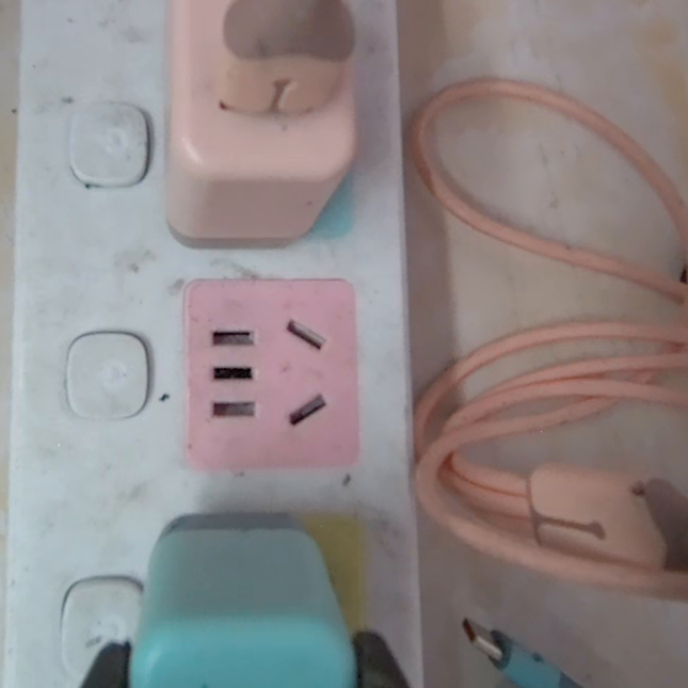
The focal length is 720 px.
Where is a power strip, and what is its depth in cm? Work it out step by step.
Position in the image: (125, 390)
Endpoints: (13, 333), (407, 342)
Size in the image = sqrt((407 - 13)**2 + (342 - 333)**2) = 394 px
Actual size ~ 7.6 cm
Distance from the camera = focal length * actual size / size in the image = 720 * 7.6 / 394 = 13.9 cm
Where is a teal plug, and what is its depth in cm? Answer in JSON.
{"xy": [239, 657], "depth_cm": 8.0}
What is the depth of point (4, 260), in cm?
16.6
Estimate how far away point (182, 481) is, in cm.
13.5
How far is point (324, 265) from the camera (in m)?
0.14
